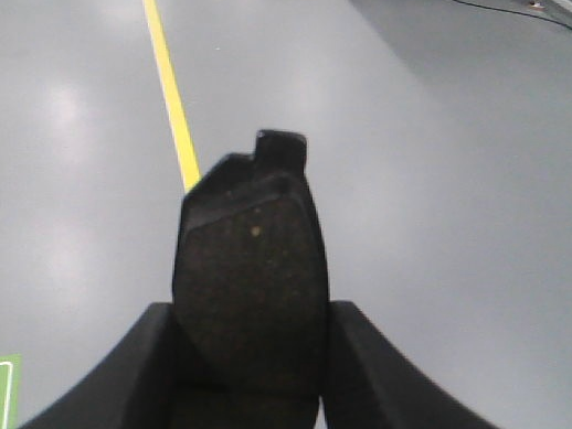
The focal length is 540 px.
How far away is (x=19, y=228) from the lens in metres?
1.52

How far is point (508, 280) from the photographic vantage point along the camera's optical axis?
1.48 m

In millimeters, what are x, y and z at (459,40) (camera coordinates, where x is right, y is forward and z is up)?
(790, 2542, 799)

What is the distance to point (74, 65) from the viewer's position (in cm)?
221.5

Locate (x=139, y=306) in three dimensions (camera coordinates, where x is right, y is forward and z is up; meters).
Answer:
(-0.363, 1.335, -0.227)

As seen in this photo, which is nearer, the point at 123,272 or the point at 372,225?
the point at 123,272

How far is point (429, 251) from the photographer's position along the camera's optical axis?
1.54 m

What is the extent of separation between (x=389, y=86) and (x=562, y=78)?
0.72 meters

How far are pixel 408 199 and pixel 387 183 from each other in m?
0.09

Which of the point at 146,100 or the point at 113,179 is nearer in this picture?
the point at 113,179

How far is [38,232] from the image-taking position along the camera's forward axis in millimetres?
1513

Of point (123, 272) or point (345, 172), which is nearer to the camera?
point (123, 272)

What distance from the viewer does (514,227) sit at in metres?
1.63

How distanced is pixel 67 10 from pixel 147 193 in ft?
4.92

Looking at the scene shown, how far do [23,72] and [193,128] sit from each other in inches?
32.69

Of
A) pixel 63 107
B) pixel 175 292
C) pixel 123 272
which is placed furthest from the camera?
pixel 63 107

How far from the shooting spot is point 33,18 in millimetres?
2544

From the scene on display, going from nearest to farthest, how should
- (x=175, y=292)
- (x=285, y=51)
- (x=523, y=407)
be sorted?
(x=175, y=292), (x=523, y=407), (x=285, y=51)

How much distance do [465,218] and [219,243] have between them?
5.349 feet

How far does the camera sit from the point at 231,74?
7.290 ft

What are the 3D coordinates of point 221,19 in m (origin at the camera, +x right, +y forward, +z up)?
(-0.314, 2.612, 0.948)

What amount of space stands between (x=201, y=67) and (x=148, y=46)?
0.30 meters

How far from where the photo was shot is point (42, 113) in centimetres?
195.0
